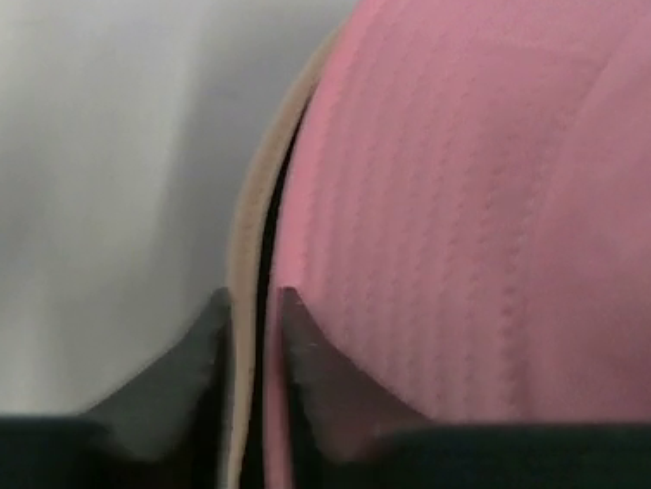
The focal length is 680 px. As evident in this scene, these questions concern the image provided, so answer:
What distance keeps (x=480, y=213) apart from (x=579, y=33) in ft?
0.195

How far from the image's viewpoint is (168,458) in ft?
0.196

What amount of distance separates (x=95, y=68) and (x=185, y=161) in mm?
52

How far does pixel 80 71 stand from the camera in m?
0.261

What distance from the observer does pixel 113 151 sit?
0.857 ft

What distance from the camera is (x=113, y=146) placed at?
0.262 metres

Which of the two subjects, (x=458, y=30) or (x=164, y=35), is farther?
(x=164, y=35)

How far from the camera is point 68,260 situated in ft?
0.803

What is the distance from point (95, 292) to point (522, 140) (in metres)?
0.160

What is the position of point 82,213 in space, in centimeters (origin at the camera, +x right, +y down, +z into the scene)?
(-9.3, -1.2, 25.1)

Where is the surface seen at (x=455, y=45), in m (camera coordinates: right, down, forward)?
(0.033, -0.051, 0.175)

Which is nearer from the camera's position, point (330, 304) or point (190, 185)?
point (330, 304)

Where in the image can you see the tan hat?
(242,239)

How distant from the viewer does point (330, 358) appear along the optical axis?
0.345 feet

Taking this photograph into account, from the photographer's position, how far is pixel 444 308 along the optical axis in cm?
16.3

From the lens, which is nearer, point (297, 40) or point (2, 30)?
point (2, 30)

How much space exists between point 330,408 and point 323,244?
73mm

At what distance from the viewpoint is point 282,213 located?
15.4 centimetres
